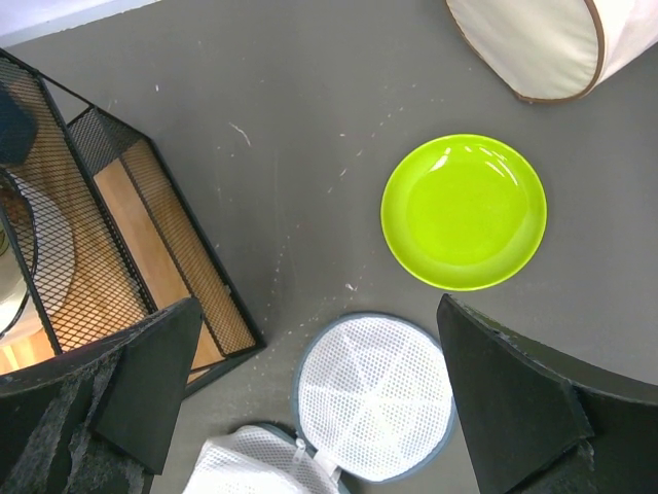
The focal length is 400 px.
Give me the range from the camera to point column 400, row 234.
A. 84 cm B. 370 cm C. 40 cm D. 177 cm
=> C. 40 cm
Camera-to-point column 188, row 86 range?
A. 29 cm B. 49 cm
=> B. 49 cm
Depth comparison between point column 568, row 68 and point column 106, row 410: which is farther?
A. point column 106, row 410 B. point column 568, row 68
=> B. point column 568, row 68
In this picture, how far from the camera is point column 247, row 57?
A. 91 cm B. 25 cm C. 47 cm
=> C. 47 cm
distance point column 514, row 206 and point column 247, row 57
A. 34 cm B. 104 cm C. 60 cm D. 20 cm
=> A. 34 cm
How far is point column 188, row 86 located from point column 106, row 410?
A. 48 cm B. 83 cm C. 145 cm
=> A. 48 cm
